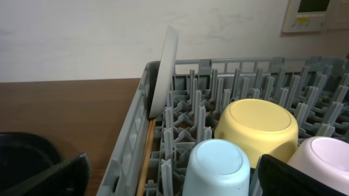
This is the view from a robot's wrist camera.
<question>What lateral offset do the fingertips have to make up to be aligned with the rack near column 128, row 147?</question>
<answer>Best guess: 2.2 inches left.</answer>
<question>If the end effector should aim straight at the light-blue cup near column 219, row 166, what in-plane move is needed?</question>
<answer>Needs 1.6 inches right and 2.1 inches down to point at the light-blue cup near column 219, row 166.</answer>
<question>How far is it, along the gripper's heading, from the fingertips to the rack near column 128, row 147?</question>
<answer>It's 4.2 inches.</answer>
